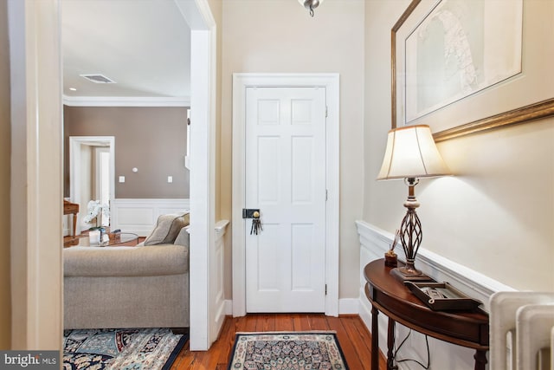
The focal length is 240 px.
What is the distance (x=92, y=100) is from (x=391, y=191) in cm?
574

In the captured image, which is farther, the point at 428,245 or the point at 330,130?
the point at 330,130

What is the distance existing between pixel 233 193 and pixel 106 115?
14.4 ft

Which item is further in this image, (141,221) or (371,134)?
(141,221)

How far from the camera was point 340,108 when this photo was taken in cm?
210

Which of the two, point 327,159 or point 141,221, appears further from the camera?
point 141,221

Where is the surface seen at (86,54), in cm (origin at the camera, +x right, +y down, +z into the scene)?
(-251, -172, 314)

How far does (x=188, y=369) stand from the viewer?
1.51 meters

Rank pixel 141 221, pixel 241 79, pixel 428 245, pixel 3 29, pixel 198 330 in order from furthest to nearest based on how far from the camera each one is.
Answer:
pixel 141 221
pixel 241 79
pixel 198 330
pixel 428 245
pixel 3 29

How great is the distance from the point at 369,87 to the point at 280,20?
968 millimetres

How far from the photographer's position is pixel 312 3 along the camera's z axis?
1.65m

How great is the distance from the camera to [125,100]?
4766mm

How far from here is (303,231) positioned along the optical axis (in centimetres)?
212

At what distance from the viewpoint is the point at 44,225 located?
0.51 meters

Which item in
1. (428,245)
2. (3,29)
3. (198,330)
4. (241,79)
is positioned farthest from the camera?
(241,79)

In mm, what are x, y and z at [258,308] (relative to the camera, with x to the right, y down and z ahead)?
(-164, 1086, 2105)

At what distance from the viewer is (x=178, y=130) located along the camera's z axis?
4.80m

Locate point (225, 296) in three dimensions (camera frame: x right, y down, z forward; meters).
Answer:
(-0.45, 0.98, 2.10)

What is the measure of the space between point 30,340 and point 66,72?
462 cm

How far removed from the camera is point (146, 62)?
131 inches

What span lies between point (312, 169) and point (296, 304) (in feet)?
3.95

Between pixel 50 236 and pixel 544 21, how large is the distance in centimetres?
142

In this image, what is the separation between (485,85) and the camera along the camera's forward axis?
880mm
